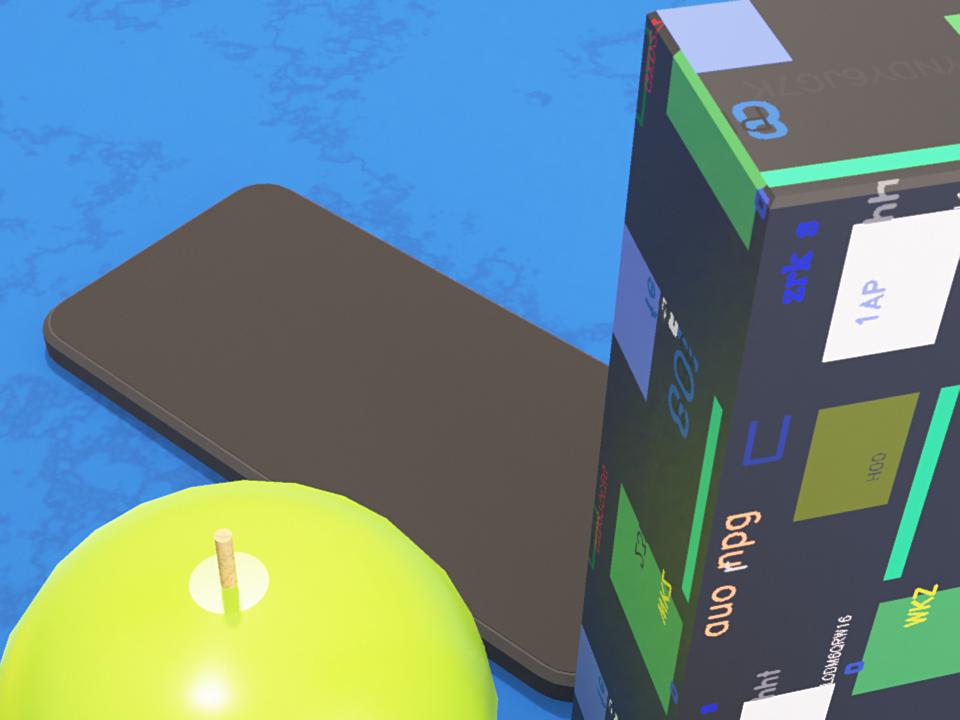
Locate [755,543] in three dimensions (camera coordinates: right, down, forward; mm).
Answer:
(33, 22, 194)

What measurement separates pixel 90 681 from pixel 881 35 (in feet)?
0.45

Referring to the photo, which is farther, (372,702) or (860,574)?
(372,702)

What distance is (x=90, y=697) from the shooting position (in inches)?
8.86

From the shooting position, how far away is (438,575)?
0.25 m

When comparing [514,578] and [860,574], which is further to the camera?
[514,578]

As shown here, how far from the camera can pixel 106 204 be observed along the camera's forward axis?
1.359ft

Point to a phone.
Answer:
(364, 400)

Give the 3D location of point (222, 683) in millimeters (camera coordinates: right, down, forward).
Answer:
(-35, 44, 222)

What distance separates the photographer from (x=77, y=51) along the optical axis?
46.6 cm

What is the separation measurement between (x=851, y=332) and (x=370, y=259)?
0.23 meters

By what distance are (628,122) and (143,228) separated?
13.5 centimetres

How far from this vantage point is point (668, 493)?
8.04 inches

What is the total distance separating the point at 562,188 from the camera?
0.42 m

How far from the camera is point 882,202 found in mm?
161

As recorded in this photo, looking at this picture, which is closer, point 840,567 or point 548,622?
point 840,567

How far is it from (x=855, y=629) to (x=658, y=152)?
0.232 ft

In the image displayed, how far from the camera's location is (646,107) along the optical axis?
189 mm
